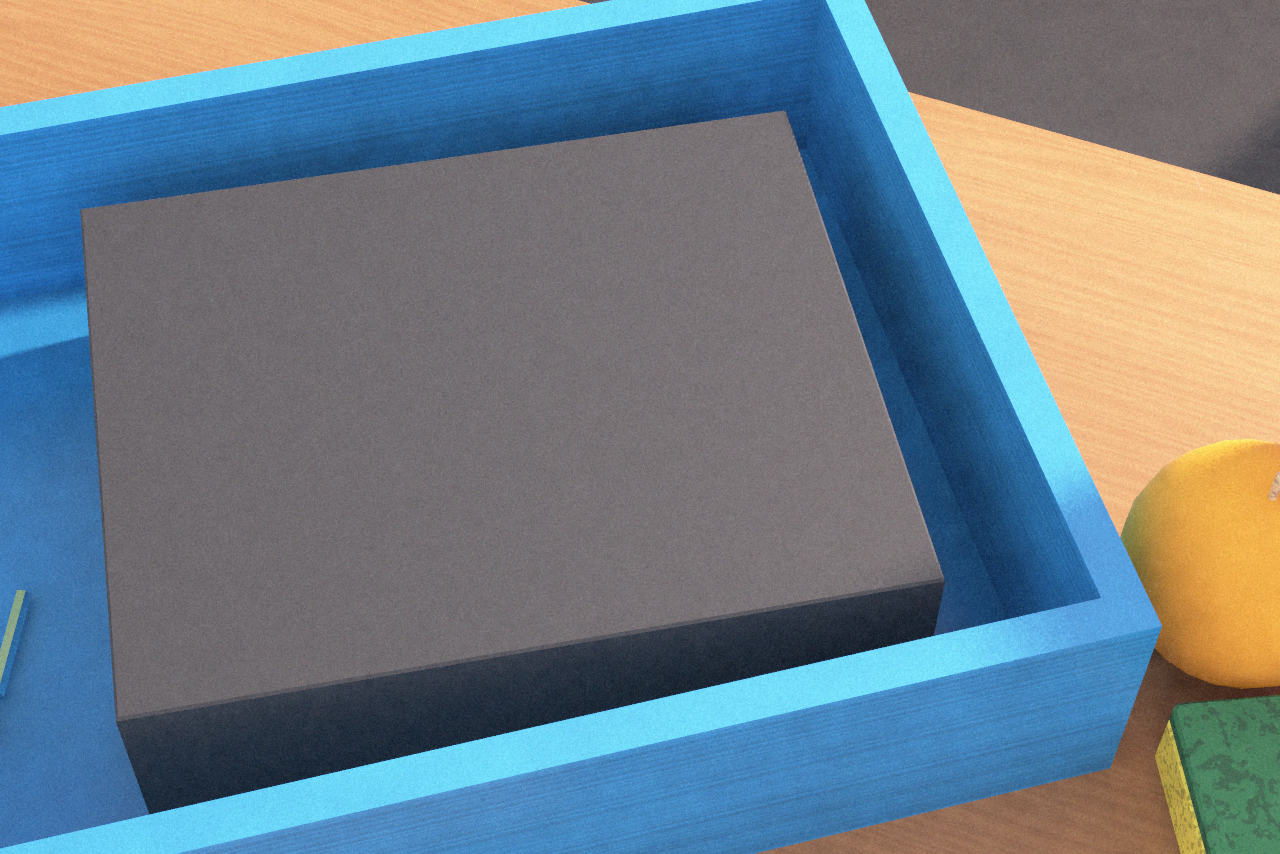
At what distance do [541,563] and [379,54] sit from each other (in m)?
0.187

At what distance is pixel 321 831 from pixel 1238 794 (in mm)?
241

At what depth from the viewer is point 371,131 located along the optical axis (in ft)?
2.316

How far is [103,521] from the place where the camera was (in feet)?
1.973

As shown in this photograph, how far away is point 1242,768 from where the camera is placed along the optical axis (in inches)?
23.42

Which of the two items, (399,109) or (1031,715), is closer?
(1031,715)

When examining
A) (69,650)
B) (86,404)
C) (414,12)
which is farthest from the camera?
(414,12)

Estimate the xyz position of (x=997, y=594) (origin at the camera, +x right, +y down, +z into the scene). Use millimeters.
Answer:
(105, 49, 656)

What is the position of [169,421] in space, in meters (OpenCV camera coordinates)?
(-0.131, -0.002, 0.622)

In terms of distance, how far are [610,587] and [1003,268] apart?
0.714 ft

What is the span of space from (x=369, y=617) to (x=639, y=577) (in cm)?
7.2

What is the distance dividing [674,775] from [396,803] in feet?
0.236

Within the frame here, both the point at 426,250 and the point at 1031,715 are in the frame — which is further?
the point at 426,250

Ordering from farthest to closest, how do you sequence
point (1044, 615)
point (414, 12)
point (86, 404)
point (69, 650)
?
1. point (414, 12)
2. point (86, 404)
3. point (69, 650)
4. point (1044, 615)

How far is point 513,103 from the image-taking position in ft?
2.337

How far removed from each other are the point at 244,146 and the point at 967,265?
229 millimetres

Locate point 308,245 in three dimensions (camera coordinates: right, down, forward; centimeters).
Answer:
(-9.8, -5.4, 66.1)

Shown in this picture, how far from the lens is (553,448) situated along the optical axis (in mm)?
617

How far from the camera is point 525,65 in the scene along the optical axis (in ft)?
2.299

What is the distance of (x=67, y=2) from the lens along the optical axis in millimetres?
812

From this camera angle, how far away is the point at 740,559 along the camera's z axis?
59.5 cm

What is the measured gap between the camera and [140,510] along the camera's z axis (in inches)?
23.75

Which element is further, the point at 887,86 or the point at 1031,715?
the point at 887,86
